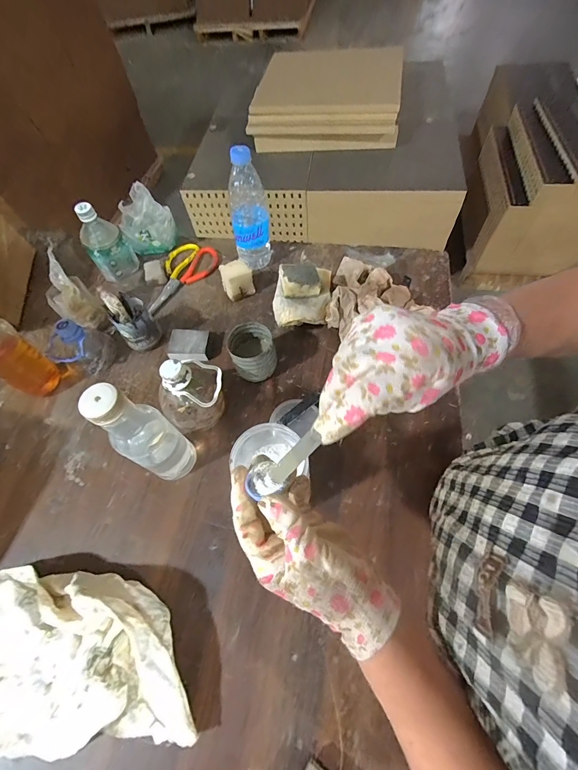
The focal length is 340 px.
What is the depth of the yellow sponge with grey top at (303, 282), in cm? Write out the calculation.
Endpoints: (280, 280), (320, 280)
Physical size ~ 6.7 cm
Apparent size = 320 - 280 = 40 px
Distance from the camera = focal length * physical size / apparent size = 340 * 6.7 / 40 = 57.0 cm
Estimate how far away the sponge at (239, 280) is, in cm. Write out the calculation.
Endpoints: (230, 261), (242, 299)
Physical size ~ 7.6 cm
Apparent size = sqrt((242 - 230)**2 + (299 - 261)**2) = 40 px
Distance from the camera = focal length * physical size / apparent size = 340 * 7.6 / 40 = 64.6 cm
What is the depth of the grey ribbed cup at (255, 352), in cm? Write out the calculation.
Endpoints: (251, 322), (251, 382)
Physical size ~ 10.0 cm
Apparent size = 382 - 322 = 60 px
Distance from the camera = focal length * physical size / apparent size = 340 * 10.0 / 60 = 56.7 cm
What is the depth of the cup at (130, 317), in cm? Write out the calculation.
Endpoints: (104, 289), (148, 351)
Physical size ~ 13.3 cm
Apparent size = sqrt((148 - 104)**2 + (351 - 289)**2) = 76 px
Distance from the camera = focal length * physical size / apparent size = 340 * 13.3 / 76 = 59.5 cm
